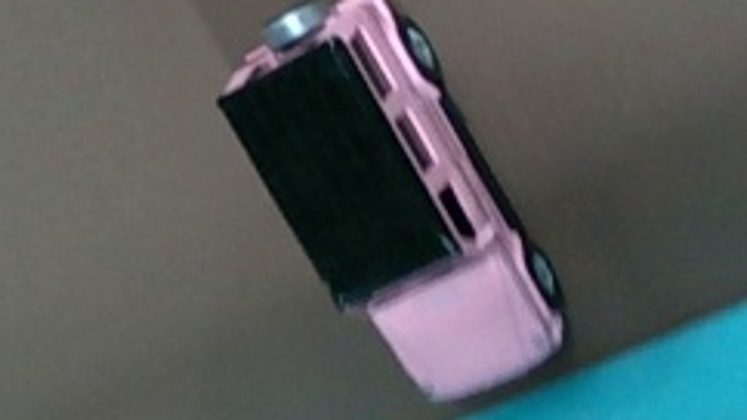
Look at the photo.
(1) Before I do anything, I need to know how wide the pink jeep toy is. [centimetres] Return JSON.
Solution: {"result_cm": 6.0}
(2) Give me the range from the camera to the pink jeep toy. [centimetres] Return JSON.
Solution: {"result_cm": 33.3}
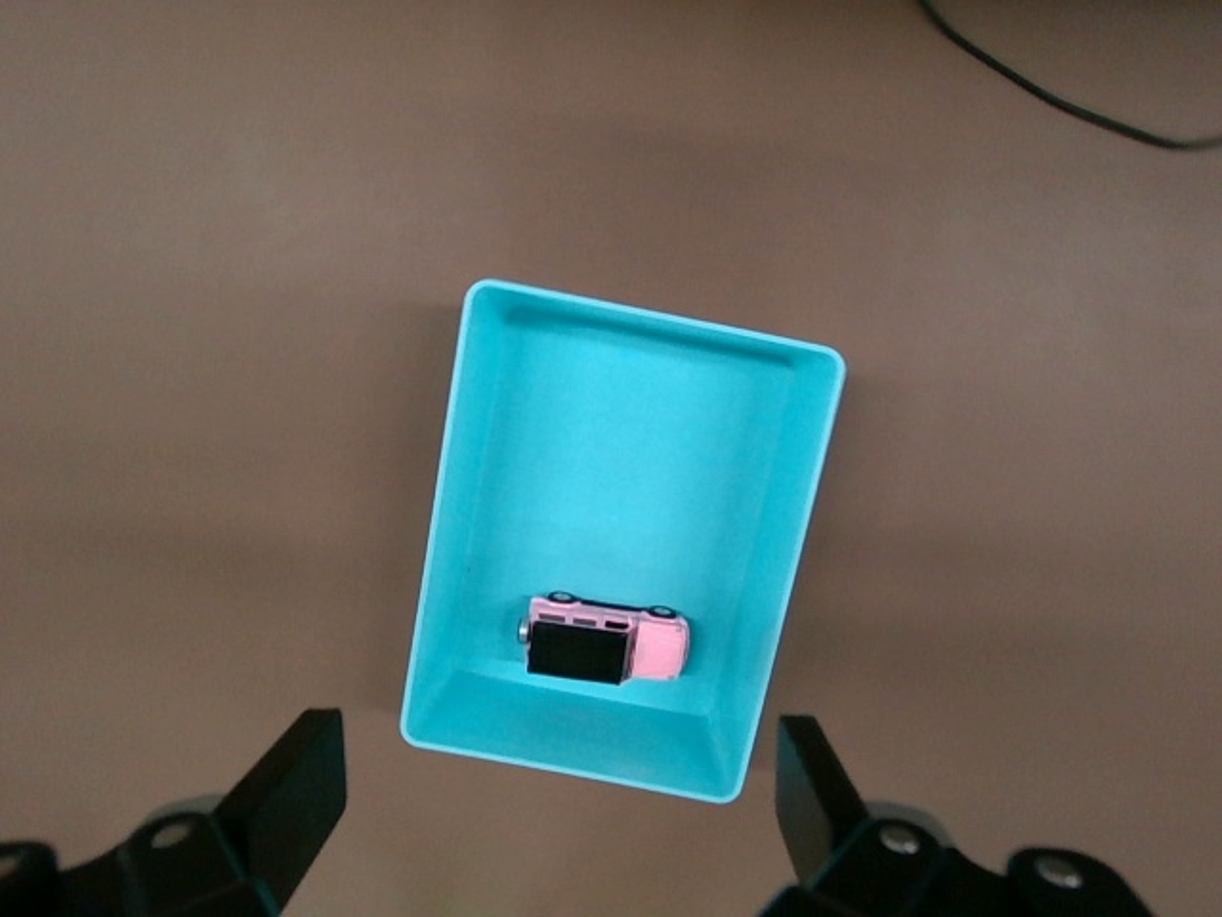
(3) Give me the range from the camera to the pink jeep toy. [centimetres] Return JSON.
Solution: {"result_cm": 53.1}
